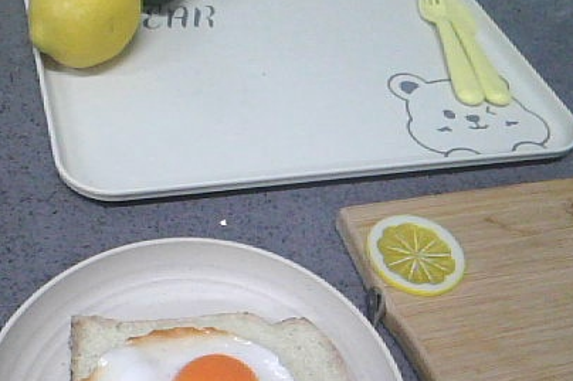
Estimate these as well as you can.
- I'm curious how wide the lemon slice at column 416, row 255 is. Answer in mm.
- About 56 mm
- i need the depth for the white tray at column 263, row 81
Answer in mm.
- About 510 mm
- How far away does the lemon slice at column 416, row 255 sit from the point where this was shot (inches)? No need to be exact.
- About 16 in
